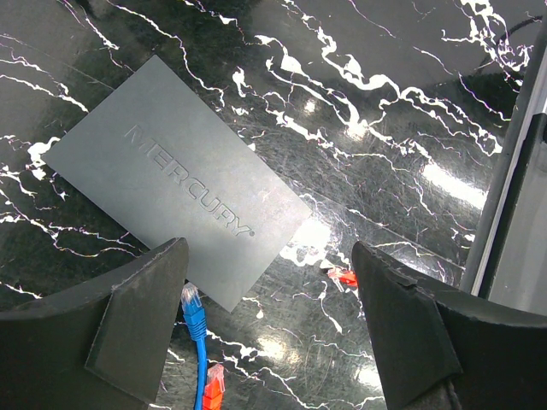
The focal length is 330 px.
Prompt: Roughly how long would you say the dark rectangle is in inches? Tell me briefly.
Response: Probably 6.2 in.

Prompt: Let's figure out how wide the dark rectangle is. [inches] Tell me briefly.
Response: roughly 3.9 in

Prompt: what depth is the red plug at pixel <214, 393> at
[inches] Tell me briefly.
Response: Around 9.8 in.

